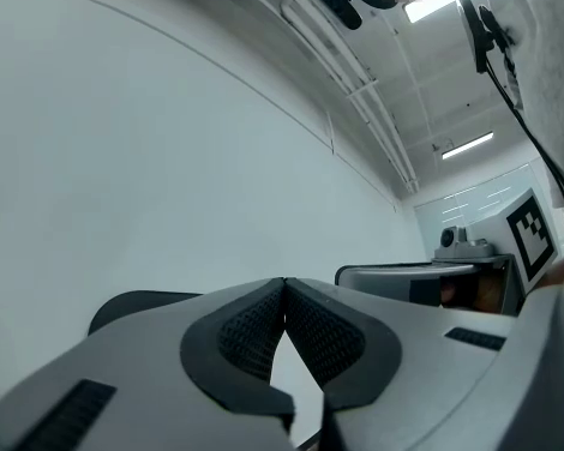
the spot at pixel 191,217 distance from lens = 57.8 cm.
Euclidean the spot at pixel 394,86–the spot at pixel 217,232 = 340.8 cm.
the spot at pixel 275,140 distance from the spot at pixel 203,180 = 55.3 cm.
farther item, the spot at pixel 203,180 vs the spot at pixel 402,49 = The spot at pixel 402,49.
